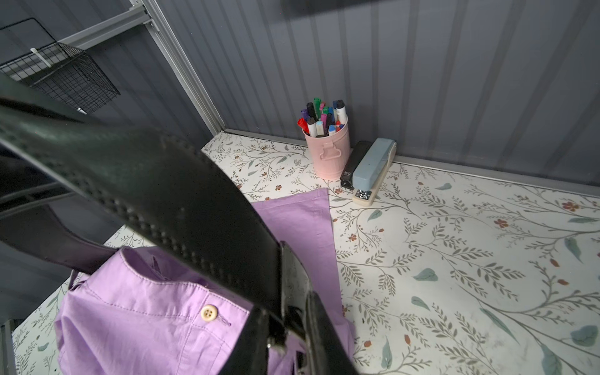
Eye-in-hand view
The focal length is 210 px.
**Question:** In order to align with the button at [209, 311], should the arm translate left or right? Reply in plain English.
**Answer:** From the hand's current position, the button at [209, 311] is to the left.

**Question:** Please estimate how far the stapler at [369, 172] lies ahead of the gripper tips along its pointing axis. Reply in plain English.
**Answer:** The stapler at [369, 172] lies ahead of the gripper tips, along the gripper axis, by 11.3 in.

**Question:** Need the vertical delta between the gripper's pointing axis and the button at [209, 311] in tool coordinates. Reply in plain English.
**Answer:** In the wrist camera image, the vertical offset of the button at [209, 311] from the gripper's pointing line is 4.4 in down.

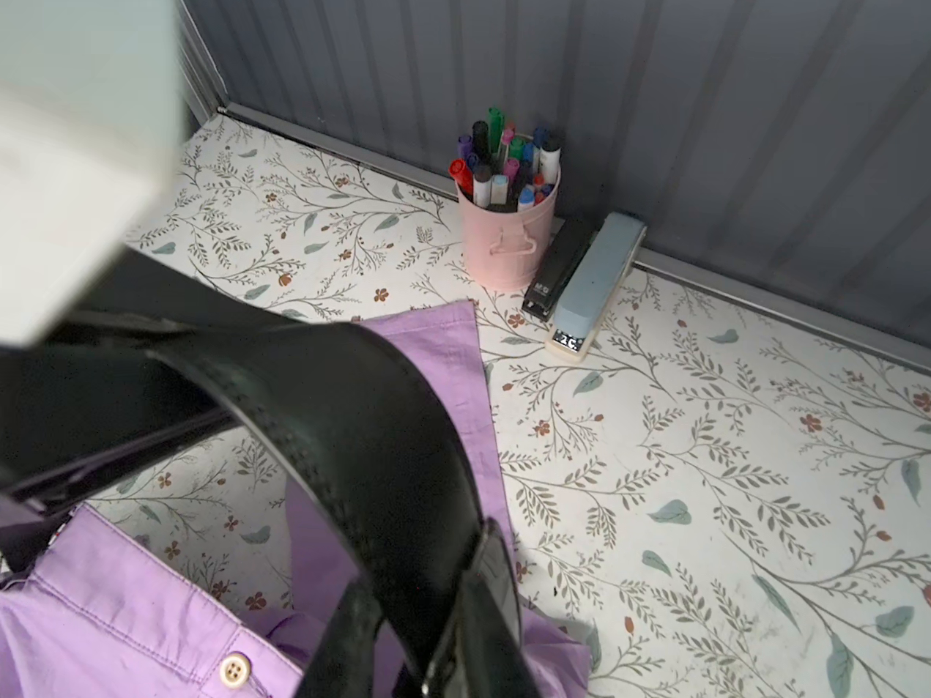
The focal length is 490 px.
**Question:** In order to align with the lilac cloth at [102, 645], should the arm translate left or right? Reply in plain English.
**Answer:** From the hand's current position, the lilac cloth at [102, 645] is to the left.

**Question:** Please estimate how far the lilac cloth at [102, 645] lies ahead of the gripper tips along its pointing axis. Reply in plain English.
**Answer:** The lilac cloth at [102, 645] lies ahead of the gripper tips, along the gripper axis, by 3.6 in.

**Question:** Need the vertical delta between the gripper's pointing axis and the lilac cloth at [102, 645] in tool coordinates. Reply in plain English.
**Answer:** In the wrist camera image, the vertical offset of the lilac cloth at [102, 645] from the gripper's pointing line is 6.3 in down.

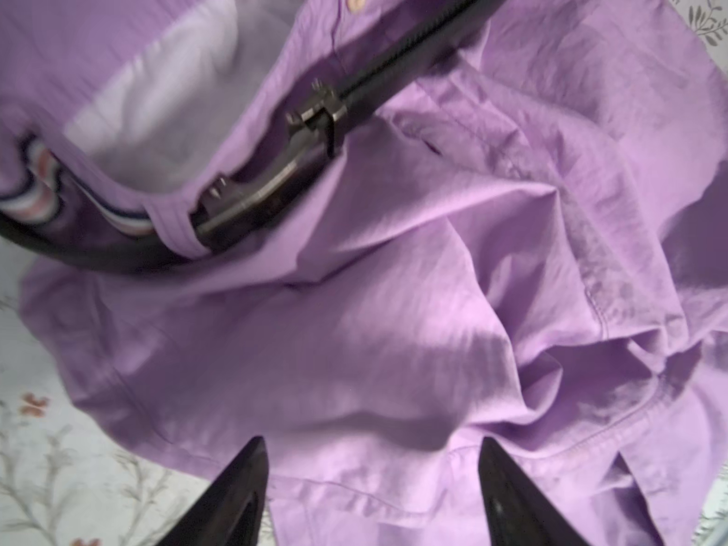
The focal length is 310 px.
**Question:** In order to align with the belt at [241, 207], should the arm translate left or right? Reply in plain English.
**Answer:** From the hand's current position, the belt at [241, 207] is to the left.

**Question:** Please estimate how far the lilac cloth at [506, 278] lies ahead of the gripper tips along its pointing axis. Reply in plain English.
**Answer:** The lilac cloth at [506, 278] lies ahead of the gripper tips, along the gripper axis, by 2.9 in.

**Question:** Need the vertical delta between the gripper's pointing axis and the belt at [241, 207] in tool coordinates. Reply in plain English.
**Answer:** In the wrist camera image, the vertical offset of the belt at [241, 207] from the gripper's pointing line is 2.2 in up.

